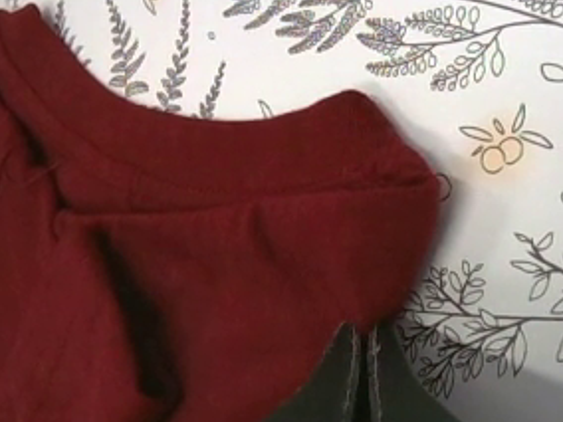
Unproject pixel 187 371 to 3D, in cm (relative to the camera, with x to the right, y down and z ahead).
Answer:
(-2.2, 3.8, 18.7)

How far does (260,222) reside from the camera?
0.174 meters

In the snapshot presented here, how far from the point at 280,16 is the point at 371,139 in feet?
0.153

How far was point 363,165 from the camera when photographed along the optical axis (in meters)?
0.160

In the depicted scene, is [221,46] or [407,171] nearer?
[407,171]

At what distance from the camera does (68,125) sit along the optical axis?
247mm

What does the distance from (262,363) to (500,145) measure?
0.070 m

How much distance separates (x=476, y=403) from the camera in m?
0.135

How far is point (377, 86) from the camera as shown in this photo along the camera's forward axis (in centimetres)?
16.3

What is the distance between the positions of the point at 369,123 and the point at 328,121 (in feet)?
0.038

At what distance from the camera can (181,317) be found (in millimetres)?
191

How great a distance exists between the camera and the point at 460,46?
0.487 ft

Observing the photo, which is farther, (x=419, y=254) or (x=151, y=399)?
(x=151, y=399)

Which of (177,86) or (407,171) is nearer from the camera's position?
(407,171)

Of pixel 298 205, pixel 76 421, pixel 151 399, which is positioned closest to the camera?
pixel 298 205

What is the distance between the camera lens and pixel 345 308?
153 millimetres

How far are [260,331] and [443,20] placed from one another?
0.076m

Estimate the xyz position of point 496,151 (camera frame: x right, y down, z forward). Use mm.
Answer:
(39, -11, 139)

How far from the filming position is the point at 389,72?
0.161m

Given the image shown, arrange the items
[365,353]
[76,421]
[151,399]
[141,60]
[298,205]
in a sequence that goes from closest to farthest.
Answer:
1. [365,353]
2. [298,205]
3. [151,399]
4. [76,421]
5. [141,60]

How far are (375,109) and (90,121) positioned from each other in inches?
4.33

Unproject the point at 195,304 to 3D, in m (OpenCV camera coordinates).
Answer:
(-0.020, 0.022, 0.189)

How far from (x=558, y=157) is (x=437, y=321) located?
1.49 inches
